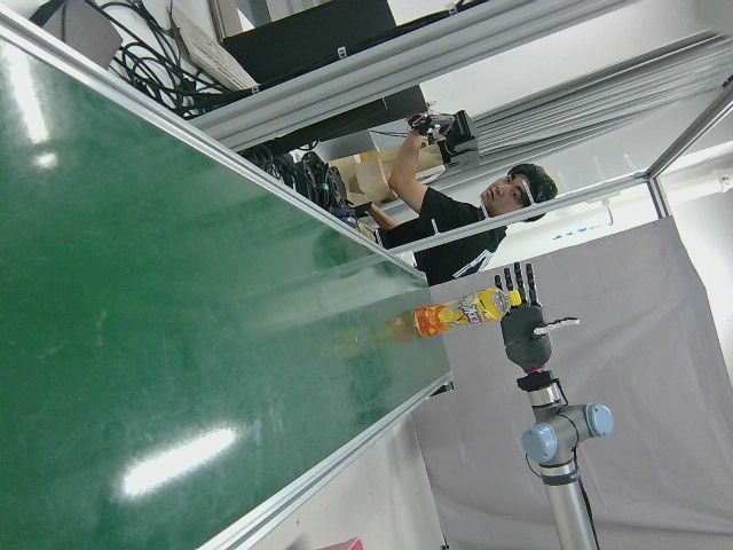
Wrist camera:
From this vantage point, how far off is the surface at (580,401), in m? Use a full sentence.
The depth of the surface at (580,401) is 1.609 metres.
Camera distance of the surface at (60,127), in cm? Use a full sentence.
Relative to the camera, the surface at (60,127) sits at a depth of 25.5 centimetres.
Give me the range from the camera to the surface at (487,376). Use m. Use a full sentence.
The distance between the lens and the surface at (487,376) is 1.713 metres.
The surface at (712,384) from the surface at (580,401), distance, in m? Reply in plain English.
Straight-line distance, the surface at (712,384) to the surface at (580,401): 0.370 metres.
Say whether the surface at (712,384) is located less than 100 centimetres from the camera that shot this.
No
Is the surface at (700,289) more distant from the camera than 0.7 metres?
Yes
